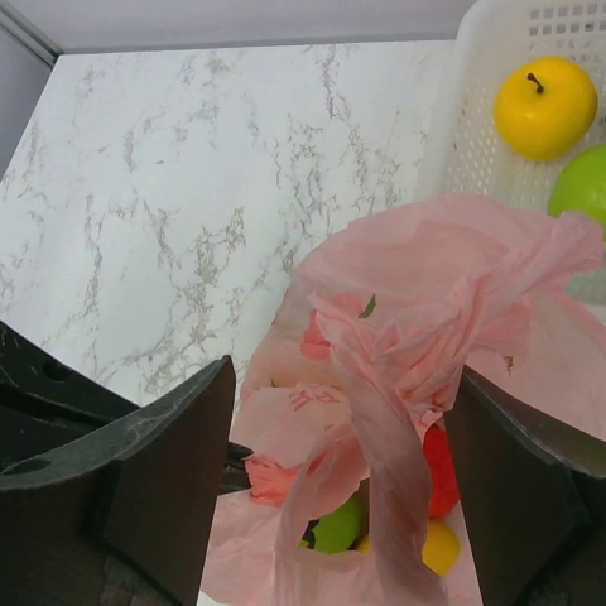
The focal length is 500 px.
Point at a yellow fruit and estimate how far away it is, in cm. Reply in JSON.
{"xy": [544, 110], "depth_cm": 38.3}
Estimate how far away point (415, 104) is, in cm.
51.1
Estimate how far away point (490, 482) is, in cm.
10.3
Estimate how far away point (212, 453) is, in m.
0.12
